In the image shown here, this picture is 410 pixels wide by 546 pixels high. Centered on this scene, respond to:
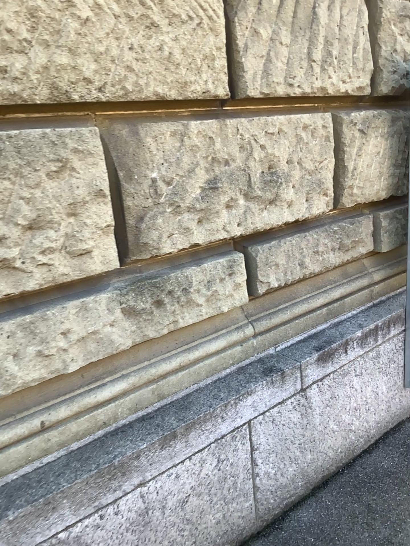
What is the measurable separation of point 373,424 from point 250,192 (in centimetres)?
147

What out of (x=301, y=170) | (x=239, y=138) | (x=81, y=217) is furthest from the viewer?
(x=301, y=170)

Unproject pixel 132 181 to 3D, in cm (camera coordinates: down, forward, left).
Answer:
(-28, 148, 23)

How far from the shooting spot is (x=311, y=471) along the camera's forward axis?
208 cm

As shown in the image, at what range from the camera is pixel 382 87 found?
219 centimetres

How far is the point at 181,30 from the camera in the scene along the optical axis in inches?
58.1

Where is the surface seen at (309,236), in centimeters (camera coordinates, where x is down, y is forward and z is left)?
(-14, 203, -47)

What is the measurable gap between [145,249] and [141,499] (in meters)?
0.82

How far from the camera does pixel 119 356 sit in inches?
62.3

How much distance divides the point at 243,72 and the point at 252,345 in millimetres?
1081

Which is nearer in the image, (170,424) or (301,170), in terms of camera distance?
(170,424)

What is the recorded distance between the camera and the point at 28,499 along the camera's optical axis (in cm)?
126

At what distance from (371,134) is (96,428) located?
1799 mm

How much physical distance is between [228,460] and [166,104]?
1.33m

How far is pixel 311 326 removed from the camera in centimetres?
215

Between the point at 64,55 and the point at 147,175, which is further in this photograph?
the point at 147,175

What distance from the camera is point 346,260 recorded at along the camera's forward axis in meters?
2.26

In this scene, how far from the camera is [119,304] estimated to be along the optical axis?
146 cm

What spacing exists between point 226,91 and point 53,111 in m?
0.63

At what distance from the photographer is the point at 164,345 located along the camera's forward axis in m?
1.68

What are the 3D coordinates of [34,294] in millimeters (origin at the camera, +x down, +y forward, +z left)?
(83, 1365, 512)

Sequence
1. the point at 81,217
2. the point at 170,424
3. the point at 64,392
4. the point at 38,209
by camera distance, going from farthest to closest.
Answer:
the point at 170,424, the point at 64,392, the point at 81,217, the point at 38,209

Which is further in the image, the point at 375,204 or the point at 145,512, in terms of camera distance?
the point at 375,204
